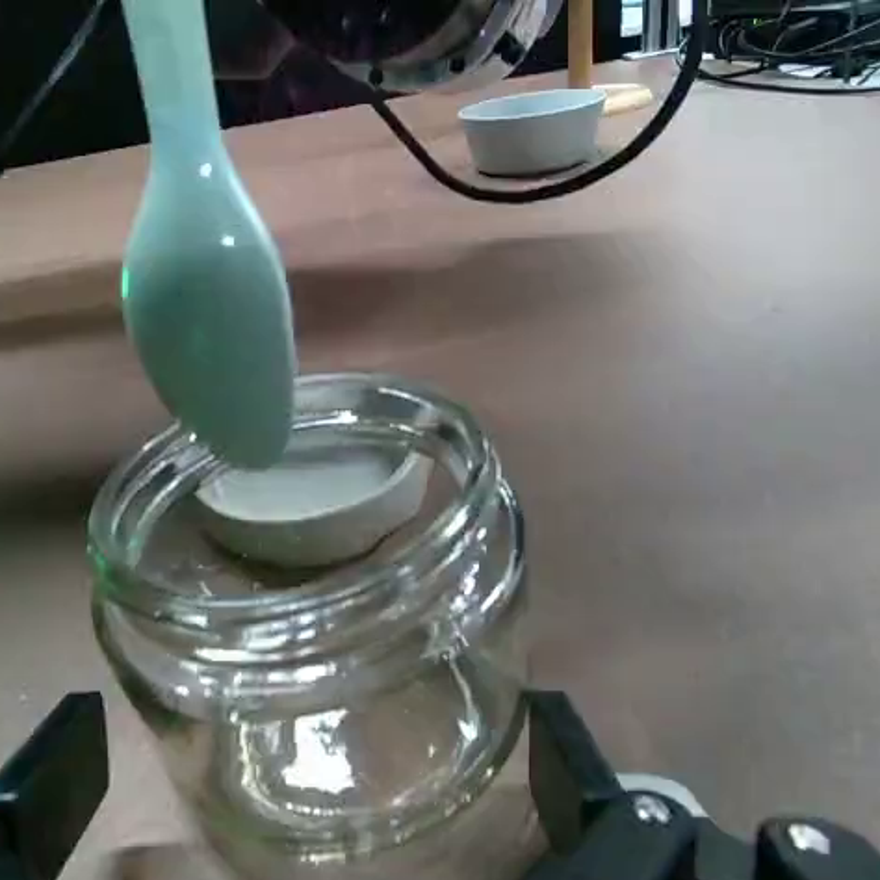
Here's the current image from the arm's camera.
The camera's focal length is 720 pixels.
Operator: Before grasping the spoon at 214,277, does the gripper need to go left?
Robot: yep
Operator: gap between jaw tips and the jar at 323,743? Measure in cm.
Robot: 2.0 cm
